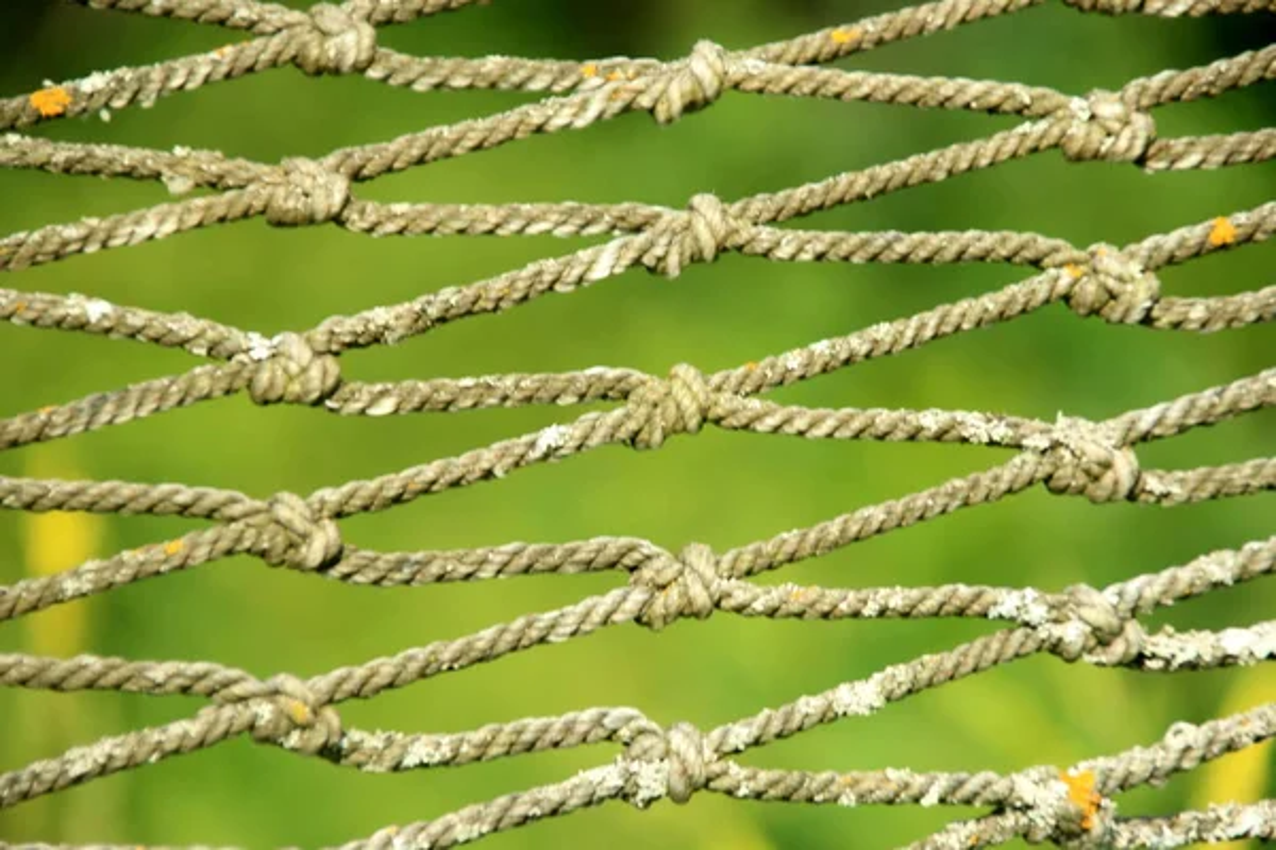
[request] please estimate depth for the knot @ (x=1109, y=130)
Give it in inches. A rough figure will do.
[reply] 14in
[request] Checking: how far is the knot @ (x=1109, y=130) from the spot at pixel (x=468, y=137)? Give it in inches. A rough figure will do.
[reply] 4in
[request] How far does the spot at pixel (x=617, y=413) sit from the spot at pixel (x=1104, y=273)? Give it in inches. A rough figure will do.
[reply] 3in
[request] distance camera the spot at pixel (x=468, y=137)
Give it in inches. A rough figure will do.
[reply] 13in
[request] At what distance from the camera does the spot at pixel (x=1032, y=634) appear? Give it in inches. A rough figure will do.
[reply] 13in
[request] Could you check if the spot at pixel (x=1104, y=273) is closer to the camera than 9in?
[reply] no
